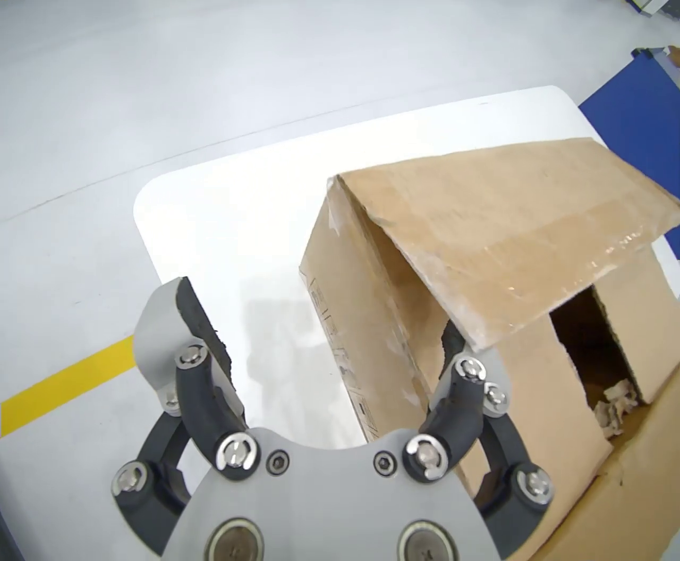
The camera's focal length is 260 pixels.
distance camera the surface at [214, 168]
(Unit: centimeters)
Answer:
Its depth is about 30.3 centimeters.
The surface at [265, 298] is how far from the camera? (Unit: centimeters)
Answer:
It's 27.8 centimeters away.
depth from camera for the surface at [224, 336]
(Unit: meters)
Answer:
Roughly 0.258 meters from the viewpoint.
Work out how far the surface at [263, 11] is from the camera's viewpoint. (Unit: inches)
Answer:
I'd estimate 52.3 inches.
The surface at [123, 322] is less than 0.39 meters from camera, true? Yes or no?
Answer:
No
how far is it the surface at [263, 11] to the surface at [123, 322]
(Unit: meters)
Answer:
Roughly 1.781 meters in a straight line.
